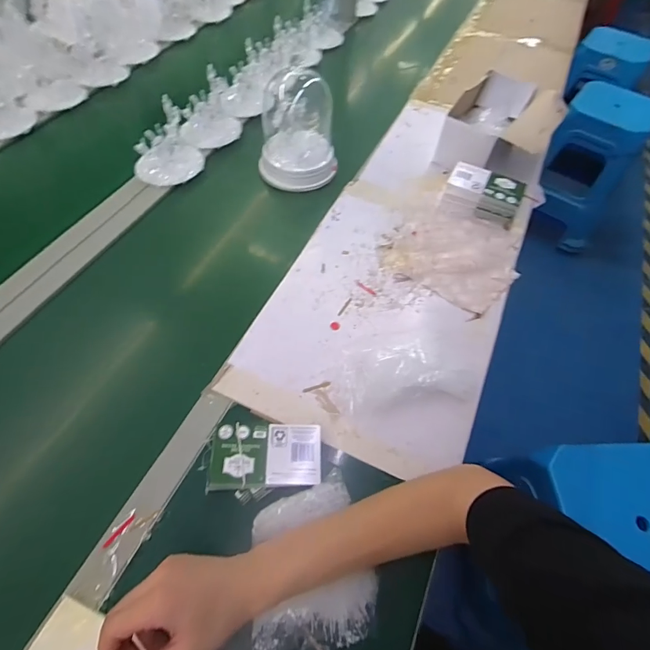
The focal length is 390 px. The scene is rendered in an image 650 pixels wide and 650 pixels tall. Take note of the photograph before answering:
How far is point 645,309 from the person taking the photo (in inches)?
65.38

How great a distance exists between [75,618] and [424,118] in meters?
1.050

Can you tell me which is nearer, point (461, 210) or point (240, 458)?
point (240, 458)

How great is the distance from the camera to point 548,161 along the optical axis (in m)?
1.653

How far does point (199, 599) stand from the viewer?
1.069 ft

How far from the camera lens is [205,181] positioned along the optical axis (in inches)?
31.33

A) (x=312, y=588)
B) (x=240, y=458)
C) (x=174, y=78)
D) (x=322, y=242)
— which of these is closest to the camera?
(x=312, y=588)

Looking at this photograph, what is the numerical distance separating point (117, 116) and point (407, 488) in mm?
1033

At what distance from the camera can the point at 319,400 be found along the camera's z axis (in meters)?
0.523

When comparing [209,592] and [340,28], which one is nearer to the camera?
[209,592]

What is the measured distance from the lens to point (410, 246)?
0.678 meters

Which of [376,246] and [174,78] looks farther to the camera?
[174,78]

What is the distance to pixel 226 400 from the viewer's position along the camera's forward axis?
0.512m

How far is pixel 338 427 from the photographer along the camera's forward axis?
0.498 meters

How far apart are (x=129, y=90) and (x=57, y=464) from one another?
906 mm

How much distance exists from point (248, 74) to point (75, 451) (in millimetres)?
906

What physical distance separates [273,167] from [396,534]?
26.03 inches

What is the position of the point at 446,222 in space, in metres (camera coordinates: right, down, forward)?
(0.227, -0.191, 0.725)

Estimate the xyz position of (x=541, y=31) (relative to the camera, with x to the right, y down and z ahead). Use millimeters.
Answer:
(679, -919, 1215)

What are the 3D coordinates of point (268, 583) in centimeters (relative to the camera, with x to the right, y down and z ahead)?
(-5.2, 23.7, 35.6)

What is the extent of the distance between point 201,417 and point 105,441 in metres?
0.570

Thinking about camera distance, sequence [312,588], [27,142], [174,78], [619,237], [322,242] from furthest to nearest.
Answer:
[619,237] → [174,78] → [27,142] → [322,242] → [312,588]

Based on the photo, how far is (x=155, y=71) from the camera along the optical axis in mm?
1040
